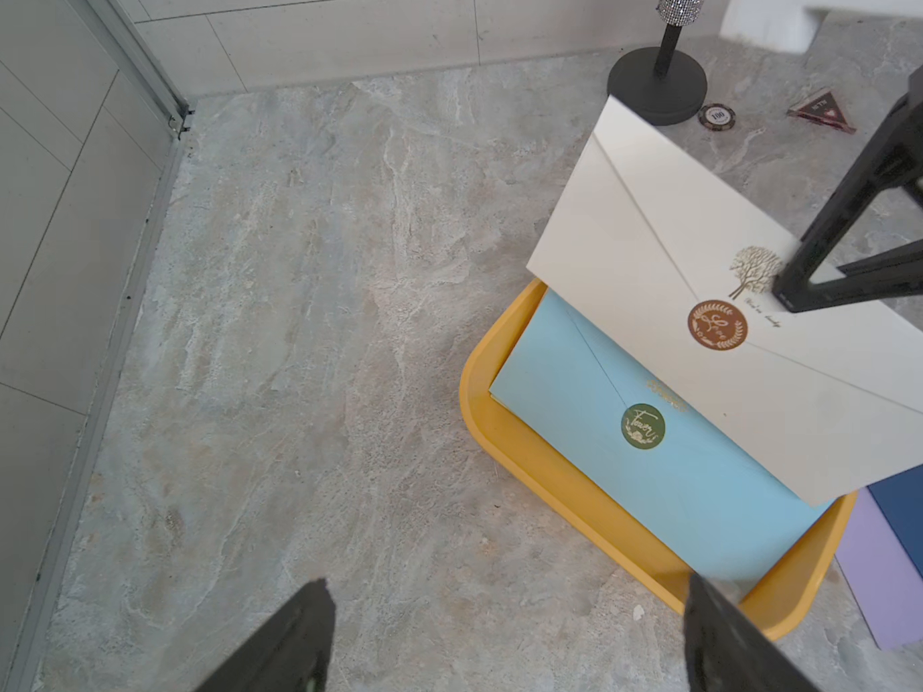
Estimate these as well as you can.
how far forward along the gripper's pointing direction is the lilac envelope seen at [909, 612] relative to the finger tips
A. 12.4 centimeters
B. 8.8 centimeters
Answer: A
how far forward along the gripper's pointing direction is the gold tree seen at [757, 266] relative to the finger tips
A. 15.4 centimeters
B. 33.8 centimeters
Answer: A
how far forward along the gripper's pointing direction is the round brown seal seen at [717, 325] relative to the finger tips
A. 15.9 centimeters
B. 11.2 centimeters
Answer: A
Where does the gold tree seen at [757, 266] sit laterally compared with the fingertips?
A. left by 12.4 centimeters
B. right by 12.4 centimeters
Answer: B
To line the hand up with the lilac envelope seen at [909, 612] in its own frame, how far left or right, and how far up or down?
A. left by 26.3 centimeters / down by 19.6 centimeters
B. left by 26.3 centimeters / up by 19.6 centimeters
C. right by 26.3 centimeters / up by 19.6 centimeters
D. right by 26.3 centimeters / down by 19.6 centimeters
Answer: D
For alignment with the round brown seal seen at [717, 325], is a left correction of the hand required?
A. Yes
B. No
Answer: B
